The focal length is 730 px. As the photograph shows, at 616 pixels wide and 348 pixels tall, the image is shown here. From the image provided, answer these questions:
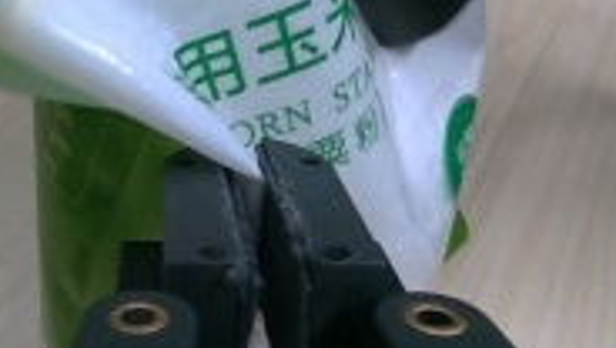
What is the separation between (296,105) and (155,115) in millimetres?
24

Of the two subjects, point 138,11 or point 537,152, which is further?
point 537,152

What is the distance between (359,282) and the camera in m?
0.078

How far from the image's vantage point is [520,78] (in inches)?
12.23

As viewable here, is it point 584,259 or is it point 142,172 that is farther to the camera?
point 584,259

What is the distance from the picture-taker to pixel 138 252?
0.299ft

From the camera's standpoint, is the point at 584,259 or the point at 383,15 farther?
the point at 584,259

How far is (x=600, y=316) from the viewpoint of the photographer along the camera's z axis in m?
0.237

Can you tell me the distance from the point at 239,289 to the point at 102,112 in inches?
1.51

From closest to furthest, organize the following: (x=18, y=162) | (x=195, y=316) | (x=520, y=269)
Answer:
(x=195, y=316) < (x=18, y=162) < (x=520, y=269)

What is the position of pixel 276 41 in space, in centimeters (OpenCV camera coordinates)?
(-0.5, -1.8, 10.2)

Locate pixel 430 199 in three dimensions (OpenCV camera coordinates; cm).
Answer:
(2.2, 0.5, 14.4)

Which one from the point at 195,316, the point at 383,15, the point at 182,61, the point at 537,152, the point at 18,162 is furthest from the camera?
the point at 537,152

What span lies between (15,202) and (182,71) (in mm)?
115

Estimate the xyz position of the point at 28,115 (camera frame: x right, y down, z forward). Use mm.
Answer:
(-86, -18, 214)

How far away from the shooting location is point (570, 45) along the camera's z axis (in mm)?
340

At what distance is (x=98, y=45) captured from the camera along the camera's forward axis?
0.090 m

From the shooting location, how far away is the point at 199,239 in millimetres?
82

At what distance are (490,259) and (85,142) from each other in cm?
16.2

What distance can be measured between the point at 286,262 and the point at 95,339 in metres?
0.026

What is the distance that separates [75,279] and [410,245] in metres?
0.062

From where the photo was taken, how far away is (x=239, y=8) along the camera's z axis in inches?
3.87

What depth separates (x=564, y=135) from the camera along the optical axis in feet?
0.961
